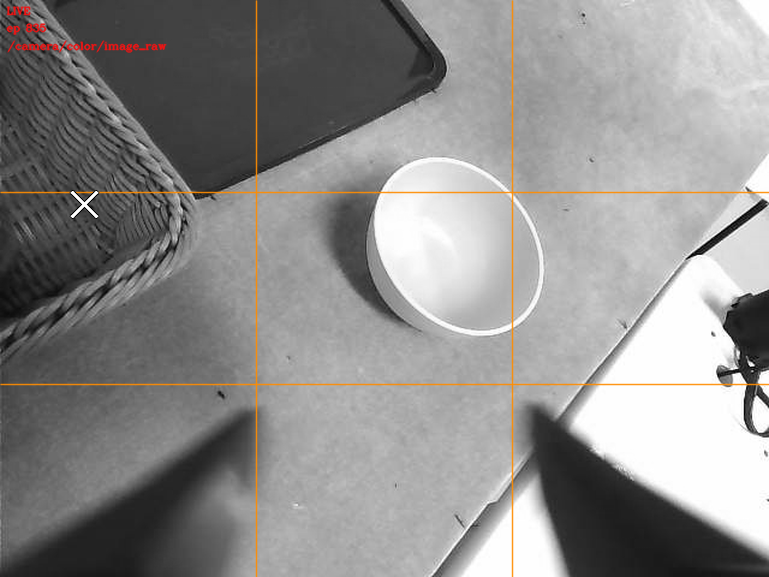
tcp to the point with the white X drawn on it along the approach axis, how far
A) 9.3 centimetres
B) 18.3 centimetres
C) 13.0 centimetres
B) 18.3 centimetres
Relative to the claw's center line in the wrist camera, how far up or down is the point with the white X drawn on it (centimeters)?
up by 1.2 centimetres
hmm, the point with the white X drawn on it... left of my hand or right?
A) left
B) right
A) left
